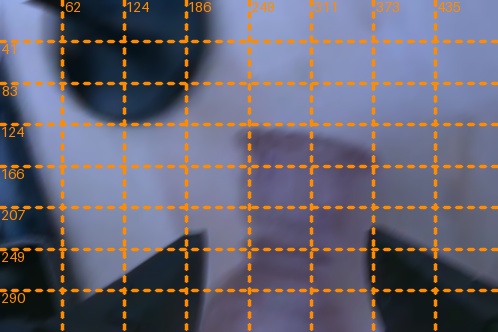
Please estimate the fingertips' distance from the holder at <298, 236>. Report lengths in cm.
approximately 1.5 centimetres
